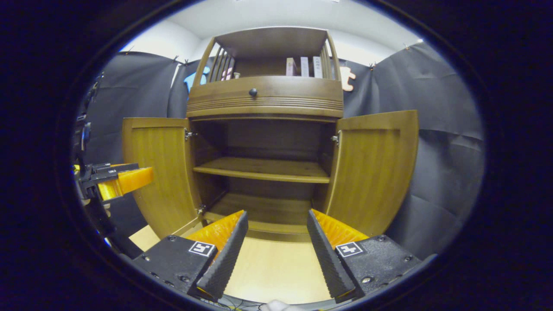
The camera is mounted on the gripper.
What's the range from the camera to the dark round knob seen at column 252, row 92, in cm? 38.1
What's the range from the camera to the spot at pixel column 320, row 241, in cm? 8.9
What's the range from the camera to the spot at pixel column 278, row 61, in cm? 70.6
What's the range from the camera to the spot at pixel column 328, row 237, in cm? 8.8
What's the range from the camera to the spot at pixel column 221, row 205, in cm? 68.2
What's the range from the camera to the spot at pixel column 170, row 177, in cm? 37.9
